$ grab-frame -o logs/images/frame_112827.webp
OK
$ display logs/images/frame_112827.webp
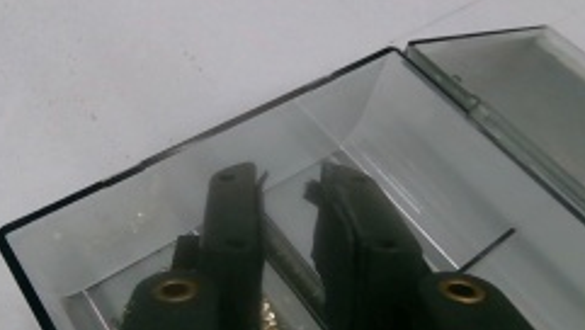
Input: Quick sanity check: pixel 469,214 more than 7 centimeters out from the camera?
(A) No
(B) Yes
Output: B
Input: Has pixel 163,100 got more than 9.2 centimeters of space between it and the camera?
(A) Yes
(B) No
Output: A
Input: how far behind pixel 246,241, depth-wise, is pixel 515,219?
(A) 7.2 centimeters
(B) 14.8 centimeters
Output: A
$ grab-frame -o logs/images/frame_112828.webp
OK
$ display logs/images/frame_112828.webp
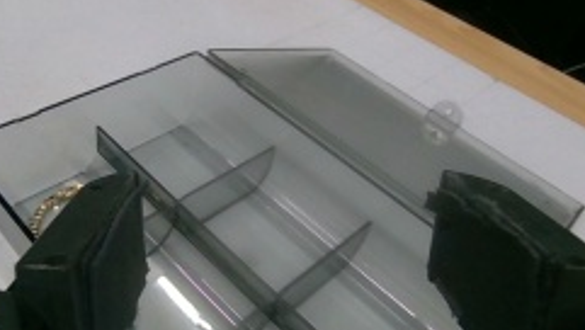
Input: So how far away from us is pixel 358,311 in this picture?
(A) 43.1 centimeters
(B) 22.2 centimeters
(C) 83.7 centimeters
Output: B
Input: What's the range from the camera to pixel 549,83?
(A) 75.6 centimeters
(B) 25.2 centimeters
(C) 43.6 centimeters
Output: C
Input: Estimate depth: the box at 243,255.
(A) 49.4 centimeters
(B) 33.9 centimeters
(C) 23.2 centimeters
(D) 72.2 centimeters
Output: C
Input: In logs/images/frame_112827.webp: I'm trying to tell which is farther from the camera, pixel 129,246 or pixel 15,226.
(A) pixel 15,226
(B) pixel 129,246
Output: B
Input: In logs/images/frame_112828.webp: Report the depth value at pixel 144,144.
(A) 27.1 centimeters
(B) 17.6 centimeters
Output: A
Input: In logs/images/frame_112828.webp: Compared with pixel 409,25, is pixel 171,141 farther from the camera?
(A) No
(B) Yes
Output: A
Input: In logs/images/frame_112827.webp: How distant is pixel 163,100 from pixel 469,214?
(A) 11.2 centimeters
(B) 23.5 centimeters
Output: A
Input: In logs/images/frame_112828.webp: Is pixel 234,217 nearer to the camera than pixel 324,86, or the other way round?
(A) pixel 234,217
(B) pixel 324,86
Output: A
